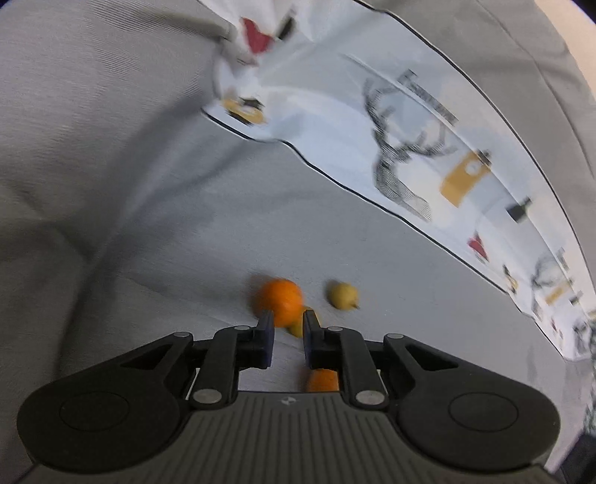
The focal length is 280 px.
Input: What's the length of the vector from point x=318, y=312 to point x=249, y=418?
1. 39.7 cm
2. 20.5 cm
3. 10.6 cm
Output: 2
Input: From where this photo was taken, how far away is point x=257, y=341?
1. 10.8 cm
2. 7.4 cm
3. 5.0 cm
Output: 1
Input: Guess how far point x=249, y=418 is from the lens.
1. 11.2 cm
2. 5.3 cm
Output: 2
